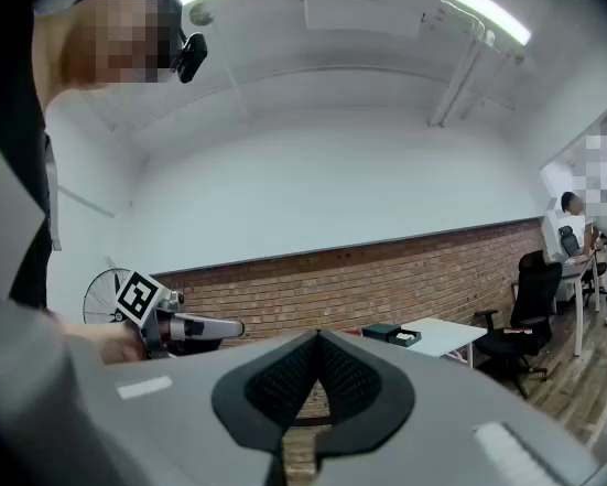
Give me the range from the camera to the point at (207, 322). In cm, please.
Around 20.1cm
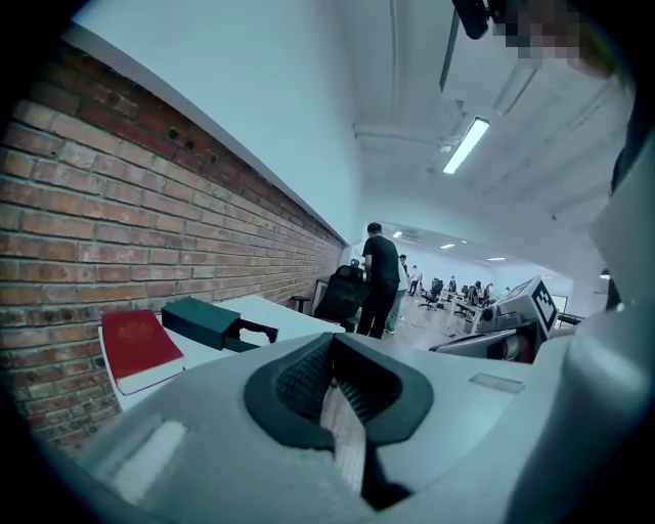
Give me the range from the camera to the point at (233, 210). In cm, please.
Around 65.4cm
